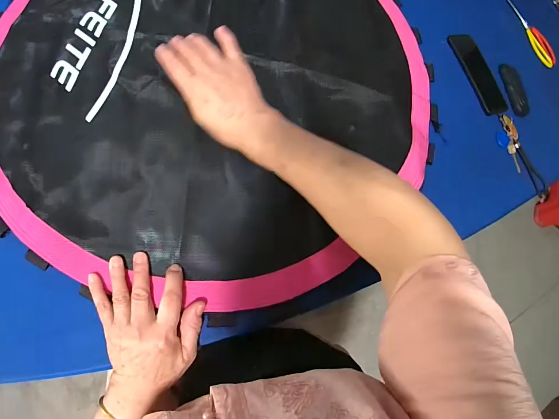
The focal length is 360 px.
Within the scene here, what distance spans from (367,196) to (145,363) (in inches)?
11.08

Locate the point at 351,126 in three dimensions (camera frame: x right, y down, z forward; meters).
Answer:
(0.101, -0.109, 0.467)

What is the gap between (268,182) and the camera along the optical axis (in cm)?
42.4

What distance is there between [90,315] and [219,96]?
296 mm

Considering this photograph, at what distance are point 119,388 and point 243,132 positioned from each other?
32.3 centimetres

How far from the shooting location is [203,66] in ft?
1.277

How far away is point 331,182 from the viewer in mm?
350

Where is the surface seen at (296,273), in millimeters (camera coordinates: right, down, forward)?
(22, 77, 422)

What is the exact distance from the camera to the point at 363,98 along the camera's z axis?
48.4 cm

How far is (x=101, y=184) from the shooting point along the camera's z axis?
38.6 cm

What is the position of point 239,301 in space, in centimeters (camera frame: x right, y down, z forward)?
(-4.4, 10.6, 40.0)

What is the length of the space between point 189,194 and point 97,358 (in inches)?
9.13

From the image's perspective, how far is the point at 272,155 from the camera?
0.378m

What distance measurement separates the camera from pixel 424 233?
0.306 meters

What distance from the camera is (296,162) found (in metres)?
0.366

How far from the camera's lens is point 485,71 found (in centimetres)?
57.5

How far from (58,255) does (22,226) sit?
0.207 ft
